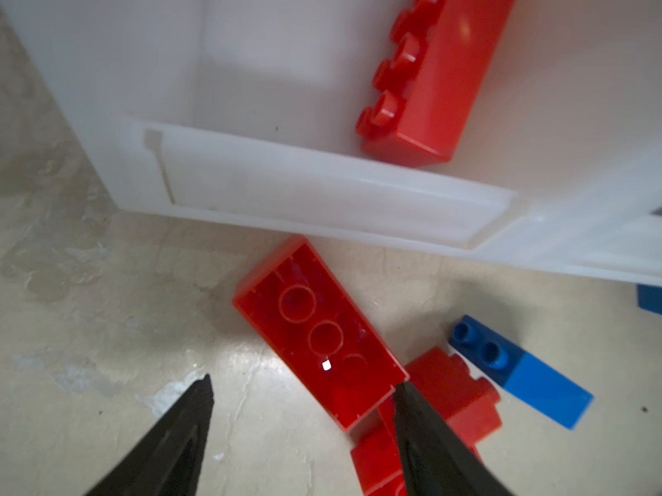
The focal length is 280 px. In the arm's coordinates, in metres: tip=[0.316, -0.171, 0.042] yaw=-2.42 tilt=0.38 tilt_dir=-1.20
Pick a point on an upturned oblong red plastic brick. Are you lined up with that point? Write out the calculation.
Upturned oblong red plastic brick: pixel (320, 335)
Where the gripper would land: (301, 391)
Offset right in the image ≈ 0.007 m
Offset up in the image ≈ 0.020 m
Image right, in the arm's axes = (cos(yaw), sin(yaw)) = (cos(-2.42), sin(-2.42)) = (-0.751, -0.661)
Image up, in the arm's axes = (-sin(yaw), cos(yaw)) = (0.661, -0.751)
Move = offset right · image right + offset up · image up = 0.007 · (-0.751, -0.661) + 0.020 · (0.661, -0.751) = (0.008, -0.020) m
Goal = tip + move = (0.316, -0.171) + (0.008, -0.020) = (0.324, -0.191) m
Distance to move = √(0.008² + (-0.020)²) = 0.022 m
Lined up (within 0.02 m)? 0.022 ≥ 0.02, so no
